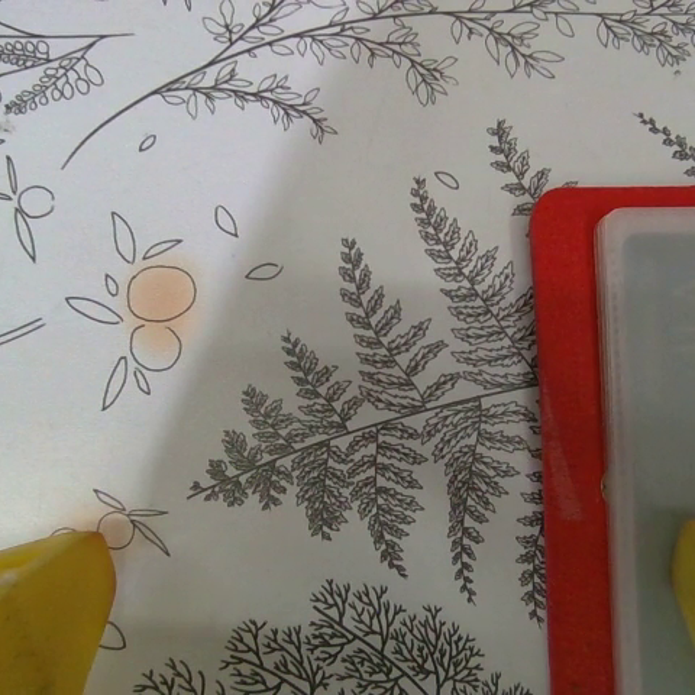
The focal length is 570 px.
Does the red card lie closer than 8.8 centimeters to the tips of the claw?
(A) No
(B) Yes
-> B
